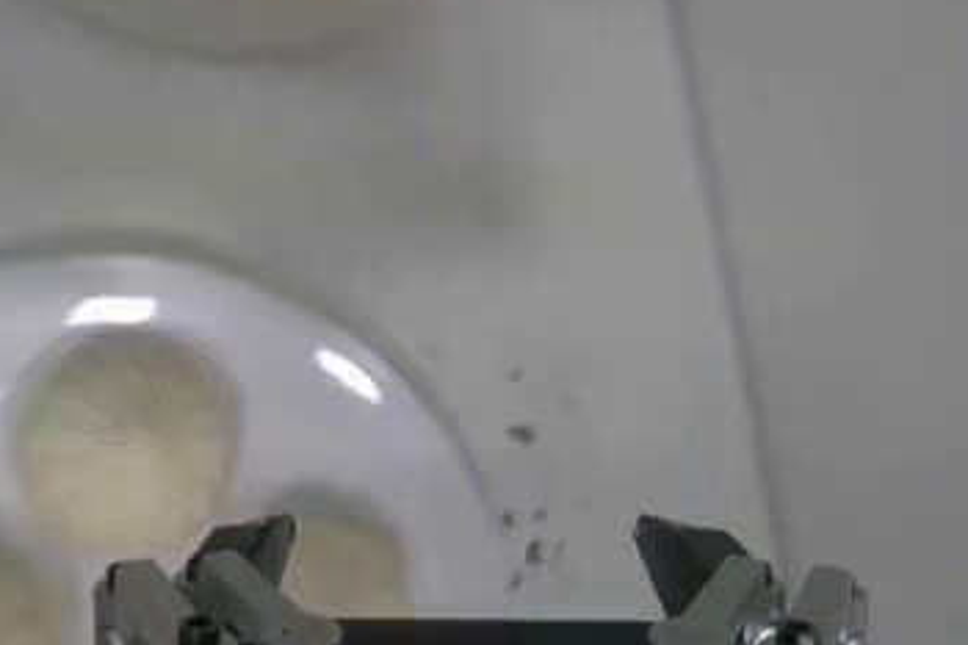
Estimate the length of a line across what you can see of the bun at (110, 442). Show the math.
True span ~ 8.3 cm
Opposite edges: (12, 442), (239, 442)
Span in pixels = 239 - 12 = 227 px
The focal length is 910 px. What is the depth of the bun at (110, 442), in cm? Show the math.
Distance from the camera = focal length * true span / span in pixels = 910 * 8.3 / 227 = 33.3 cm
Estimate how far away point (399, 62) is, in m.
0.423
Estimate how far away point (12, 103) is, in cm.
36.1
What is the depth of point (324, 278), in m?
0.383
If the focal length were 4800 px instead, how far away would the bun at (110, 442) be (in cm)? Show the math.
Distance from the camera = focal length * true span / span in pixels = 4800 * 8.3 / 227 = 175.5 cm
